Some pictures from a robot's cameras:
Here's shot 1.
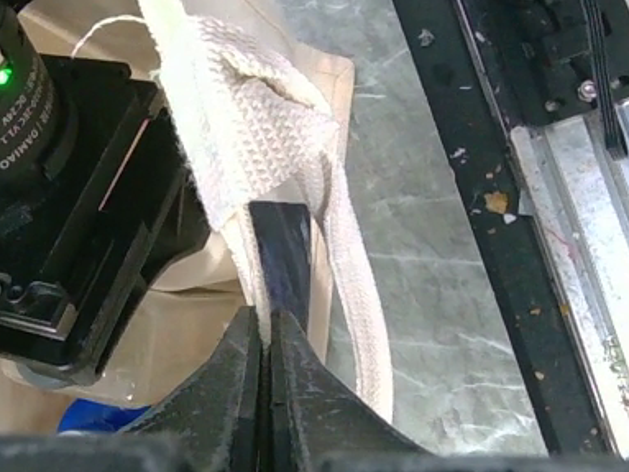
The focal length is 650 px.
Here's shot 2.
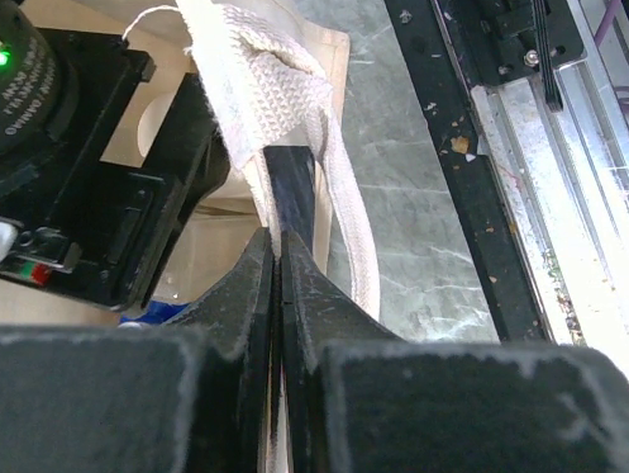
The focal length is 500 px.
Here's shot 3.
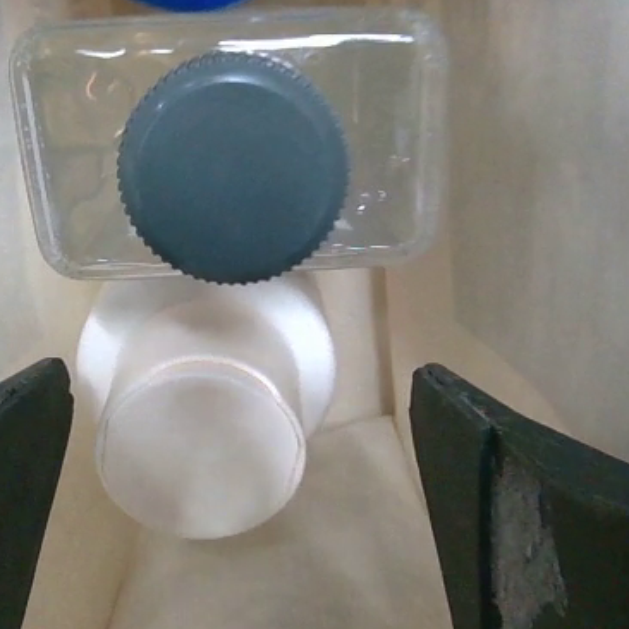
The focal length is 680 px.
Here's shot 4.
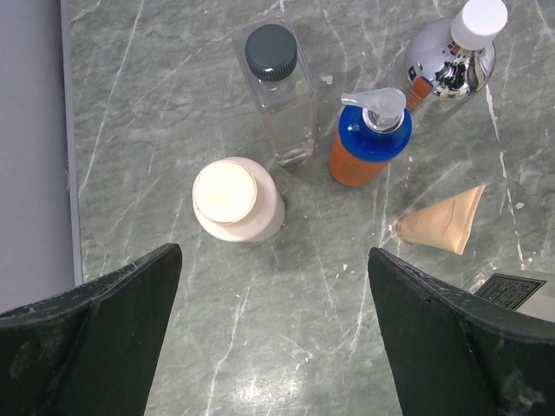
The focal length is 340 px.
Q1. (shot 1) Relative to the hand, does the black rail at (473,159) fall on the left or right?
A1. right

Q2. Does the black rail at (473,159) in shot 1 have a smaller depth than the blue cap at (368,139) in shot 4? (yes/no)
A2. no

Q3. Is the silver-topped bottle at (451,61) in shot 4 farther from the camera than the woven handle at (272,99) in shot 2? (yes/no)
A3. yes

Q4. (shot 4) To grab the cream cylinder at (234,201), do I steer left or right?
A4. left

